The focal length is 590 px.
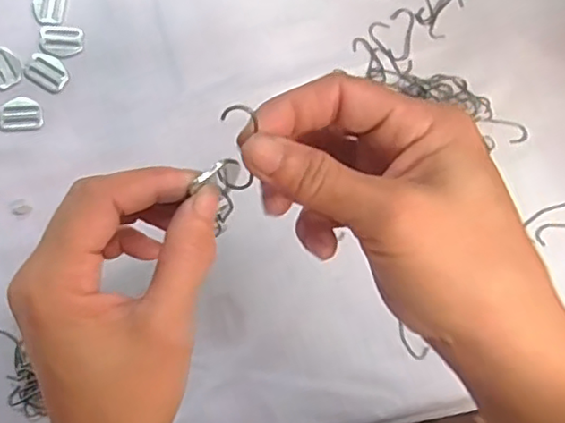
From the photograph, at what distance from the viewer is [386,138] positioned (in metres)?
0.223

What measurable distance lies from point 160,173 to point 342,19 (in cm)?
30.1

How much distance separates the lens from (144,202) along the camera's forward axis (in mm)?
210

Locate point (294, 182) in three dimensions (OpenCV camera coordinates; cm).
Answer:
(0.2, -1.0, 21.3)

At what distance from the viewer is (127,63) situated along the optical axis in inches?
16.70

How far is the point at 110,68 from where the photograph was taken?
16.55 inches

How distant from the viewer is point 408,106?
220mm

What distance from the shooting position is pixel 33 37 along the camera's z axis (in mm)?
411

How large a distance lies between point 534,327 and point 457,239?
0.125ft

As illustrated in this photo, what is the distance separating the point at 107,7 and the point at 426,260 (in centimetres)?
33.1

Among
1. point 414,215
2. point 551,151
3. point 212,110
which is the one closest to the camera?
point 414,215

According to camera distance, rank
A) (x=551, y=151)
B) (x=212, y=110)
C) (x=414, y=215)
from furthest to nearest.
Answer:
(x=551, y=151)
(x=212, y=110)
(x=414, y=215)

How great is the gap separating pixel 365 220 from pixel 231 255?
0.220 metres

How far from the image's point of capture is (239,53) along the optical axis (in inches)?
17.65

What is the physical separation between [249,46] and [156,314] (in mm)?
296

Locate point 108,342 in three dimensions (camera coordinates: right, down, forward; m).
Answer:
(-0.060, 0.046, 0.196)

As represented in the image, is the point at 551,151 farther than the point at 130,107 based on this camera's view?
Yes

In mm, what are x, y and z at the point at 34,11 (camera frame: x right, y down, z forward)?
(-186, -152, 415)

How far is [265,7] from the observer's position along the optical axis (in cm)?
45.9

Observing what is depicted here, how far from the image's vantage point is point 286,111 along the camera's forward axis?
8.70 inches

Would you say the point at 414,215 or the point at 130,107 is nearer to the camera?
the point at 414,215
